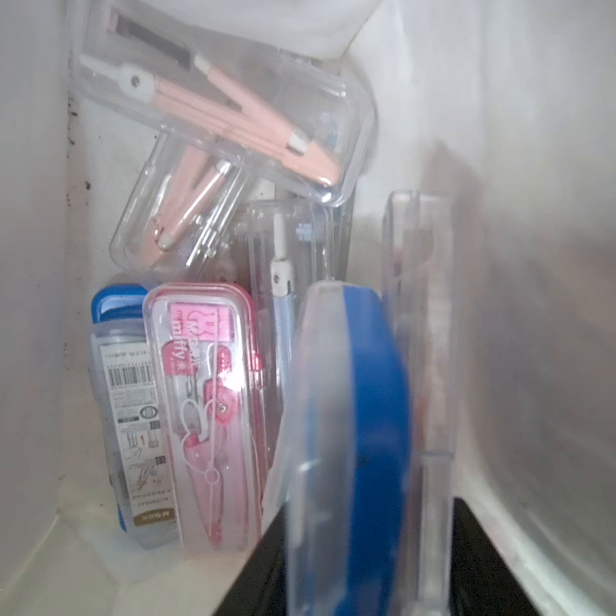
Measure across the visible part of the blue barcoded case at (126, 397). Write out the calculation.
True size ≈ 14.4 cm
Edge pixels: (112, 285), (147, 548)
Size in the image = √((147 - 112)² + (548 - 285)²) = 265 px
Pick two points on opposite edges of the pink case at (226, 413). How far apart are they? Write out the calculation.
True size ≈ 4.6 cm
Edge pixels: (166, 421), (260, 410)
Size in the image = √((260 - 166)² + (421 - 410)²) = 95 px
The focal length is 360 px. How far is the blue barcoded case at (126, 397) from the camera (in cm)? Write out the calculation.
Depth = focal length × true size / size in the image = 360 × 14.4 / 265 = 19.6 cm
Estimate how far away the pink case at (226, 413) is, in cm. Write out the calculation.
Depth = focal length × true size / size in the image = 360 × 4.6 / 95 = 17.4 cm
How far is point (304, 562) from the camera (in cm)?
7.4
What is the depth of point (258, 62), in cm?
14.0
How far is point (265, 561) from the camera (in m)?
0.07
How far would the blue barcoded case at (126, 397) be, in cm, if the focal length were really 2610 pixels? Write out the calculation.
Depth = focal length × true size / size in the image = 2610 × 14.4 / 265 = 141.8 cm
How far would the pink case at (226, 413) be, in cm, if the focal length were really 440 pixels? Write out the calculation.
Depth = focal length × true size / size in the image = 440 × 4.6 / 95 = 21.3 cm
